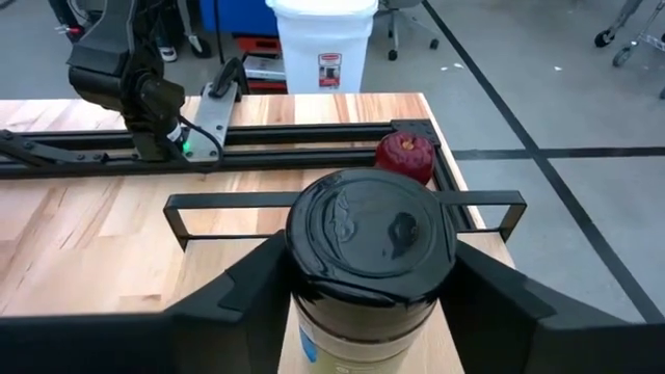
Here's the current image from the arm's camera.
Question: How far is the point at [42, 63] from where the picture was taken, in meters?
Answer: 2.112 m

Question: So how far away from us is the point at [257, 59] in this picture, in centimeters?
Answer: 190.3 cm

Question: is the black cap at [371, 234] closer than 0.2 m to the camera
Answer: yes

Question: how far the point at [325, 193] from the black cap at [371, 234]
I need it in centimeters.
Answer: 1.8 cm

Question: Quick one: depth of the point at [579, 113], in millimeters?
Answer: 1904 mm

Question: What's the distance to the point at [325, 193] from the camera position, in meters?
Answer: 0.092 m

